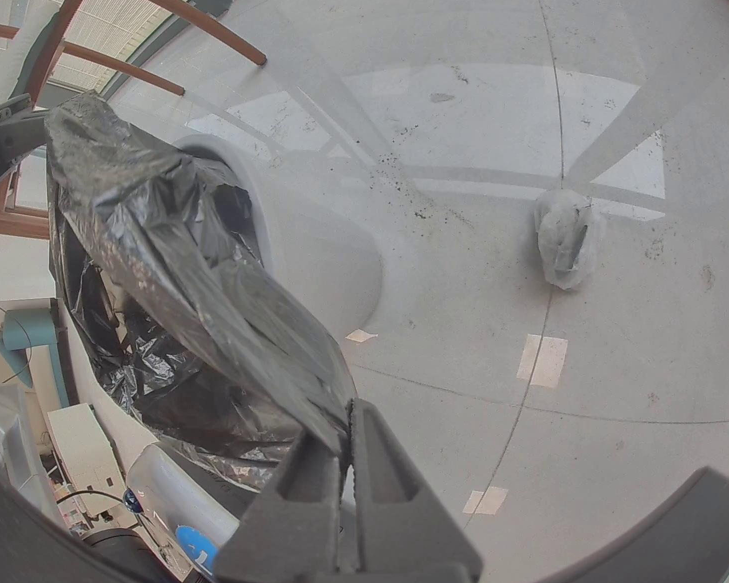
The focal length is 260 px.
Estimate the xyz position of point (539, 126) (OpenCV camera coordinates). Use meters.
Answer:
(0.227, -0.204, 0.255)

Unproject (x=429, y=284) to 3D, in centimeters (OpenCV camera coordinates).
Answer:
(8.3, -0.8, 33.2)

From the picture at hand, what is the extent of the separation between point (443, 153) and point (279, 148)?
0.280 meters

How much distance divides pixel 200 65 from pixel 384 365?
0.888m

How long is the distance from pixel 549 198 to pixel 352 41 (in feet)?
1.331

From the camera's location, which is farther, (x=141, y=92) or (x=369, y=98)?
(x=141, y=92)

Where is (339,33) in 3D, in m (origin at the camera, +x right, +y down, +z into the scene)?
(-0.038, -0.464, 0.336)

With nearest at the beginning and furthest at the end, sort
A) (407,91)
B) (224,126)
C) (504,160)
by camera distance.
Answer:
(504,160) < (407,91) < (224,126)

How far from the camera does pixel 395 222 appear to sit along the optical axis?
1.119 ft

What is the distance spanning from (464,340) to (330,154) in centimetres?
33.0

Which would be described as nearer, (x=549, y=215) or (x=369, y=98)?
(x=549, y=215)

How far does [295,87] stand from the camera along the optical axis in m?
0.379

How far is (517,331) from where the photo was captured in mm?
296

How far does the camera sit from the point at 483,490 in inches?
12.73

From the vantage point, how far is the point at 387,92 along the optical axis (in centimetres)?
32.3

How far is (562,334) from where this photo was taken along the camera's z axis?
275 mm

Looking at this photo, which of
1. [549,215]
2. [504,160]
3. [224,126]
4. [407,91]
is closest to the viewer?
[549,215]

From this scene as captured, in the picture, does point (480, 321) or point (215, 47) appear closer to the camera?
point (480, 321)

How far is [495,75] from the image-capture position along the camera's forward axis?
10.40 inches

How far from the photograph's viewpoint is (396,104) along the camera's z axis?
32.0cm

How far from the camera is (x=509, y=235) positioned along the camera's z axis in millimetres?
290

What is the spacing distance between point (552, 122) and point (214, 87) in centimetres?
70.8

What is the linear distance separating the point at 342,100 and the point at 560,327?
450 mm
